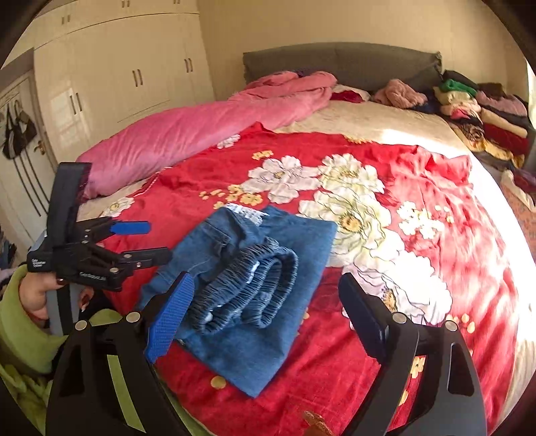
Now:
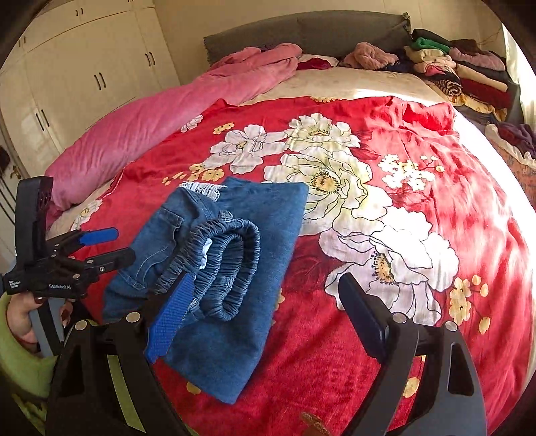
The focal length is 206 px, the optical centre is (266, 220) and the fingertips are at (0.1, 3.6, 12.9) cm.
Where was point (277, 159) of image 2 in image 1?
[311, 194]
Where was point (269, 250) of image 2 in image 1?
[301, 275]
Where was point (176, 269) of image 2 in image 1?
[225, 281]
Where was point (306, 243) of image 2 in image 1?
[331, 273]
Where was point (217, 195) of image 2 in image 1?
[259, 221]
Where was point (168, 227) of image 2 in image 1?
[212, 242]
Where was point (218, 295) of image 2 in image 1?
[259, 307]
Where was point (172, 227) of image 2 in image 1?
[217, 242]
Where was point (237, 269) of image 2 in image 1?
[274, 287]
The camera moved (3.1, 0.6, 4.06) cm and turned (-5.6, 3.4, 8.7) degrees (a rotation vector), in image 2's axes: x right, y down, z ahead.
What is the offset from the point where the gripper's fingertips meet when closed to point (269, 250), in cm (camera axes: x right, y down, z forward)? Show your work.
In image 1: (301, 275)
Lens distortion: too large to triangulate
Depth by eye ≈ 18.8 cm
Right of the camera = (x - centre x) * depth / focal length = (269 - 266) * 18.8 / 206 = 0.3 cm
Down from the camera = (y - centre y) * depth / focal length = (250 - 220) * 18.8 / 206 = 2.7 cm
Offset = (right, down, depth) - fingertips = (0.3, 2.7, 18.8) - (0.1, 3.6, 12.9) = (0.2, -0.9, 5.9) cm
Would the fingertips close on that exact spot? no
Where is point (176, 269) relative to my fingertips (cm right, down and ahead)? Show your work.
In image 1: (225, 281)
Lens distortion: too large to triangulate
Depth by eye ≈ 15.6 cm
Right of the camera ≈ -7.5 cm
Down from the camera ≈ 4.1 cm
Offset = (right, down, depth) - fingertips = (-7.5, 4.1, 15.6) - (0.1, 3.6, 12.9) = (-7.6, 0.5, 2.7) cm
Would the fingertips close on that exact spot? no
